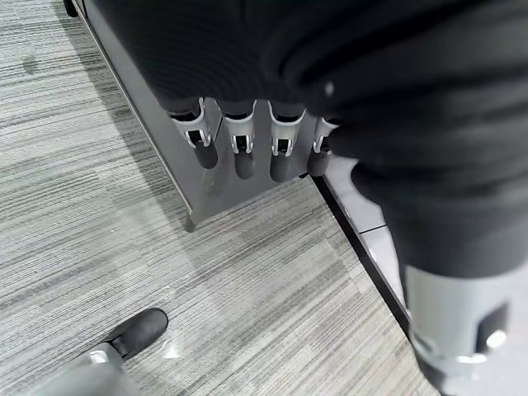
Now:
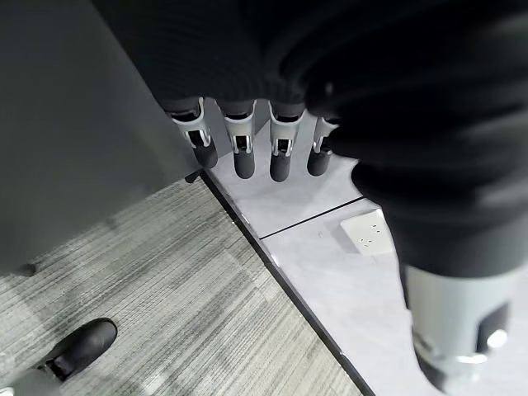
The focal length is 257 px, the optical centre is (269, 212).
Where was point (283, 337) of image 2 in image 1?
[373, 330]
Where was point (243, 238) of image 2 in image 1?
[341, 231]
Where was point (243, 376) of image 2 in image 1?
[337, 355]
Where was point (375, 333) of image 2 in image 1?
hidden
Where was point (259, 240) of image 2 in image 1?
[359, 234]
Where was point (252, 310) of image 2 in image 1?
[346, 297]
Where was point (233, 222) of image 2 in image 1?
[334, 216]
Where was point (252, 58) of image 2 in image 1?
on the gripper
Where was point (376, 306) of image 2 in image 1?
hidden
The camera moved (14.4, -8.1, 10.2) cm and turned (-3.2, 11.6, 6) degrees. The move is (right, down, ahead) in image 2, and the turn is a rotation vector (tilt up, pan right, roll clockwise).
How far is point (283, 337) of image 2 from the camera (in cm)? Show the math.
Match in image 1: (373, 330)
Lens distortion: small
With the camera's turn undone = (373, 330) rotated by (3.2, -11.6, -6) degrees = (325, 299)
Disparity in x = 325 - 283 = 42 px
Pixels from centre = 325 - 269 = 56 px
Depth = (focal length * move right - pixels from centre * move ahead) / disparity = (257 * 14.4 - 56 * 10.2) / 42 = (3700.8 - 571.2) / 42 = 3129.6 / 42 = 74.5 cm
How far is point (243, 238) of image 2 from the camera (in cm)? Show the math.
Match in image 1: (341, 231)
Lens distortion: small
With the camera's turn undone = (341, 231) rotated by (3.2, -11.6, -6) degrees = (288, 211)
Disparity in x = 288 - 243 = 45 px
Pixels from centre = 288 - 269 = 19 px
Depth = (focal length * move right - pixels from centre * move ahead) / disparity = (257 * 14.4 - 19 * 10.2) / 45 = (3700.8 - 193.8) / 45 = 3507 / 45 = 77.9 cm
